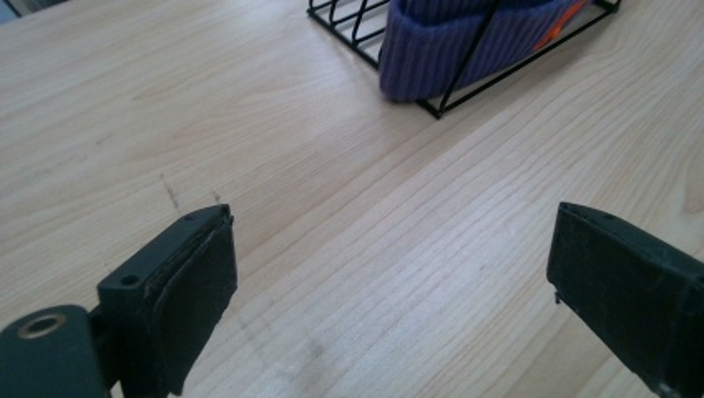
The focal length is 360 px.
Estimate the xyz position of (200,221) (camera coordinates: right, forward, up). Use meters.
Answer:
(-0.036, 0.085, -0.005)

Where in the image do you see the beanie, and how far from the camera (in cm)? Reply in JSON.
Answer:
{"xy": [472, 40], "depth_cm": 20.4}

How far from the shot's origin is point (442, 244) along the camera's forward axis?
0.182 m

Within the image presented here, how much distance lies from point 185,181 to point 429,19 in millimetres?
165

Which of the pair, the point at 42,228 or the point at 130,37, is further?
the point at 130,37

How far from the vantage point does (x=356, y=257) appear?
7.12 inches

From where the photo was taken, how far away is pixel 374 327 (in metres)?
0.162

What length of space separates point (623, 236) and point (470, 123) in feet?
0.533

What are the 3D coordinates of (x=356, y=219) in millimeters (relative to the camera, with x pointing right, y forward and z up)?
(2, 193, -11)

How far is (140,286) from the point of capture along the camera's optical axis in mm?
60

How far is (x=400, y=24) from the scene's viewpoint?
0.623 feet

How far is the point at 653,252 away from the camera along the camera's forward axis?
6.9 cm

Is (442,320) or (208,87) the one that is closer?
(442,320)

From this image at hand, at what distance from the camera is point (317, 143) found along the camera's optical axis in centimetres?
22.4

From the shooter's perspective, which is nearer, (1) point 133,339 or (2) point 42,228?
(1) point 133,339

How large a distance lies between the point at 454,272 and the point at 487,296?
1.8 centimetres

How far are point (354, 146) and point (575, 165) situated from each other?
0.419 feet

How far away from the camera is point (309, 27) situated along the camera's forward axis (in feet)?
0.963
